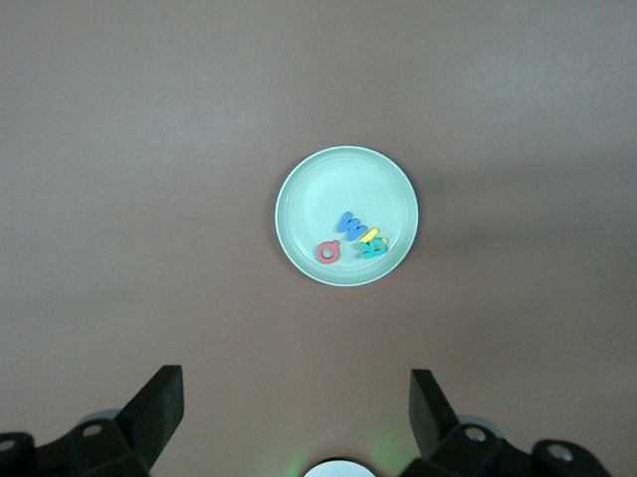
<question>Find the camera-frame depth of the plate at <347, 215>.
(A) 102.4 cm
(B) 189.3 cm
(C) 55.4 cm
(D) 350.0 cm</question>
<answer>C</answer>
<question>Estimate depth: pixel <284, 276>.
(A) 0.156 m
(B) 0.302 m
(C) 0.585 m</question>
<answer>C</answer>
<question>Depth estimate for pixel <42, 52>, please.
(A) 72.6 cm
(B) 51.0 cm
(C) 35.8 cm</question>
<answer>B</answer>
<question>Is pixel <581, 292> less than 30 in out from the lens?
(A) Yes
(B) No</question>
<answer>A</answer>
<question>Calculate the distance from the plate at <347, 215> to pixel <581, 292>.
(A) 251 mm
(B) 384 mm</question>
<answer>B</answer>
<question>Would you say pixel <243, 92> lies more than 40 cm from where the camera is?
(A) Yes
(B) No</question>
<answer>A</answer>
